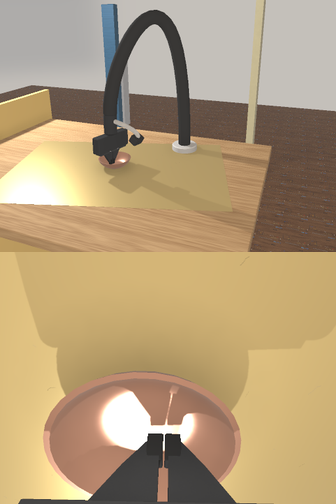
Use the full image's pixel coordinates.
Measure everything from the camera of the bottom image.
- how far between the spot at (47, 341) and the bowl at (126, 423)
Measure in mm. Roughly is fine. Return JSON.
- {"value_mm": 64}
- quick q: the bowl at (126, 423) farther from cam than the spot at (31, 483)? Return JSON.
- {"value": false}
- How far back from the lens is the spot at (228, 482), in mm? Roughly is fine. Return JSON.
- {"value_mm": 174}
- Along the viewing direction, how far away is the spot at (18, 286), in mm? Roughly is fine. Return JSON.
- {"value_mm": 94}
